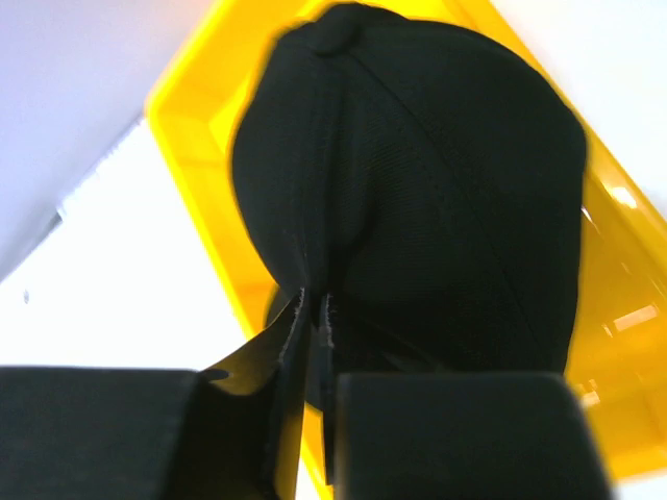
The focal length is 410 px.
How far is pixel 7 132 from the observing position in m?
0.41

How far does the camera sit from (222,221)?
1.072ft

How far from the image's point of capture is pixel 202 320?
419mm

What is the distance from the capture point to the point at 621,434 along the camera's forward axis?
0.748 feet

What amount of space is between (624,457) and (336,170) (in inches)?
8.80

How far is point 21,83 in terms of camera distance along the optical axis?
36.2 centimetres

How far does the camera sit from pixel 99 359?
0.54 meters

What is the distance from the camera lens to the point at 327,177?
0.14 metres

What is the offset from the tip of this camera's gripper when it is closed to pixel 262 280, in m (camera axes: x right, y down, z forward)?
(-0.049, 0.002, 0.166)

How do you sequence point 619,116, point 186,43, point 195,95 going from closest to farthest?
point 619,116
point 195,95
point 186,43

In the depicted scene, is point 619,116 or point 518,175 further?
point 619,116

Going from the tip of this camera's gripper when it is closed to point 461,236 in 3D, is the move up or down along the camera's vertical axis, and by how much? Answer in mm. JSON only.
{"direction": "up", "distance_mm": 23}

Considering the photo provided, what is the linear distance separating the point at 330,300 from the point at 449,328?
0.138 ft

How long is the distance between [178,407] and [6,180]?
59.3 centimetres

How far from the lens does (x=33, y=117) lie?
0.40 meters

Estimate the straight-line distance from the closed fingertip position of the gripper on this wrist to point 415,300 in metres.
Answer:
0.04

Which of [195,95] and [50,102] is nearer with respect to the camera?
[195,95]

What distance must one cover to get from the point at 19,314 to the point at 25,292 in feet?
0.16

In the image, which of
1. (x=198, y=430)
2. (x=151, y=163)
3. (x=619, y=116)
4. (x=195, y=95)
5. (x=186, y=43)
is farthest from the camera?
(x=151, y=163)

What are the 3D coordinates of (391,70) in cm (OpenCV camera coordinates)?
(2.0, -6.4, 14.0)

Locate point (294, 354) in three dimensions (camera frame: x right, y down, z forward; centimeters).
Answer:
(-0.9, 2.2, 9.1)

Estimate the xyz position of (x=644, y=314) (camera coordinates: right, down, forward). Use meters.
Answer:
(0.170, 0.032, 0.221)

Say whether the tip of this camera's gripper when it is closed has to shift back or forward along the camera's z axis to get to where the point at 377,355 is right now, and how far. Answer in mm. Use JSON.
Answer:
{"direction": "back", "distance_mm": 60}

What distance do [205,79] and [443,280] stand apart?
0.29 meters

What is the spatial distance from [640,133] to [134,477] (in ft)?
0.89

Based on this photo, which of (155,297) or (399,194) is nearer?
(399,194)

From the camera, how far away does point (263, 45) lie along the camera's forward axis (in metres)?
0.33
